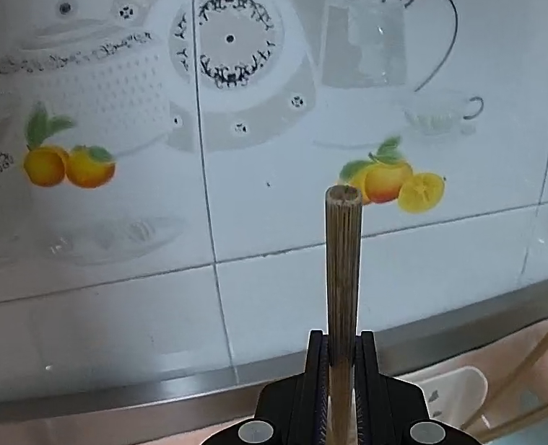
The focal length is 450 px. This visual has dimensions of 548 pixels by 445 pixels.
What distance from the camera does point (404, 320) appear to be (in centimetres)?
42.4

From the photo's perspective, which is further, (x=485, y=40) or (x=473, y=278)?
(x=473, y=278)

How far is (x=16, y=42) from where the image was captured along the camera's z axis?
232 mm

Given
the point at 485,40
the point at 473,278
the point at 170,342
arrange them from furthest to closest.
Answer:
1. the point at 473,278
2. the point at 170,342
3. the point at 485,40

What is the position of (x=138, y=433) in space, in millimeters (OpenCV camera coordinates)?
(-131, 190, 363)

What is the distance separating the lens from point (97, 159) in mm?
282

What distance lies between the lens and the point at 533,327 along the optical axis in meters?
0.450

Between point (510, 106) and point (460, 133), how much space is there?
58mm

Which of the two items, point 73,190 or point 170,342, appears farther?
point 170,342

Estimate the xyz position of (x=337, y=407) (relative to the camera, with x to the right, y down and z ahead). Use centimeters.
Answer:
(1.7, 5.3, 11.9)

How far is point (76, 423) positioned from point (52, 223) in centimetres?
18.4

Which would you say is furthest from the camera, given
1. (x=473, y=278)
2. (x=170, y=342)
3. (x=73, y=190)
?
(x=473, y=278)

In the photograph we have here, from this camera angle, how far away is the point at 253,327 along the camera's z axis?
37.8 cm

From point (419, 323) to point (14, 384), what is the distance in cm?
40.2

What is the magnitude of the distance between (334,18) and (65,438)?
0.418m

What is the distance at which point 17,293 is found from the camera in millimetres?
306

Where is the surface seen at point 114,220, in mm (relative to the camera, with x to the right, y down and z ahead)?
(-115, -2, 304)

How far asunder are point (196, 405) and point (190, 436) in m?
0.036

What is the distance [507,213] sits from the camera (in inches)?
15.71

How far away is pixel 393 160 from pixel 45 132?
0.848 feet

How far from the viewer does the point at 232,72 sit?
0.920 feet

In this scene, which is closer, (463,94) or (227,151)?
(227,151)

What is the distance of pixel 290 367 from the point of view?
1.272 feet
